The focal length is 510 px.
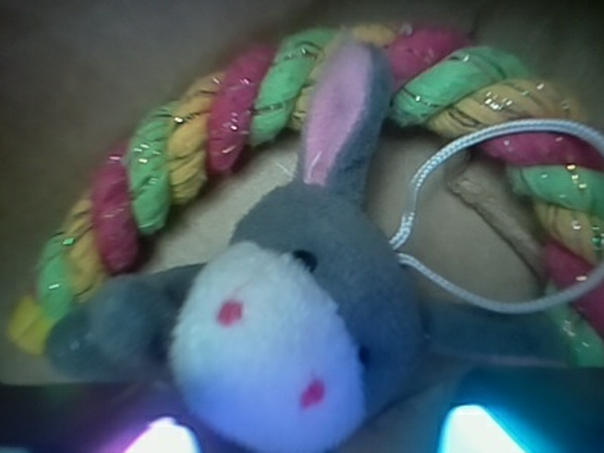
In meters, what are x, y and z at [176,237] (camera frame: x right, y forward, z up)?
(-0.027, 0.107, -0.002)

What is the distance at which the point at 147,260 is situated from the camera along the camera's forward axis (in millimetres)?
107

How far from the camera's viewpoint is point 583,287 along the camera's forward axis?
8.5 centimetres

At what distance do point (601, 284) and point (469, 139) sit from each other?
34mm

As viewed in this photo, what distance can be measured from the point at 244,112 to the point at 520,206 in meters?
0.058

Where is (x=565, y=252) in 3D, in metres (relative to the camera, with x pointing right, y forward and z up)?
(0.047, 0.089, -0.005)

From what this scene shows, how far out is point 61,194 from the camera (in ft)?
0.340

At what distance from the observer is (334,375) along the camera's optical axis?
0.069m

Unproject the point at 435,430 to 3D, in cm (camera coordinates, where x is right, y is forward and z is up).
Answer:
(2.7, 10.1, -4.1)

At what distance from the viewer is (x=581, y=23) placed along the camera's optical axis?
10.2 cm

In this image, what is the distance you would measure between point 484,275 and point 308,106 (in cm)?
5.0

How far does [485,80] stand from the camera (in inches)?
3.42

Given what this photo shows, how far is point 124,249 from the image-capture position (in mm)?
98

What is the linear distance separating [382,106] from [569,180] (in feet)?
0.114

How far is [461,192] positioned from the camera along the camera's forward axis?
105 mm

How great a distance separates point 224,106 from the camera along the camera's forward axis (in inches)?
3.78

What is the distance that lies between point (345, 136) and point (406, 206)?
0.027m

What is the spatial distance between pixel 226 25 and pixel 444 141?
1.98 inches
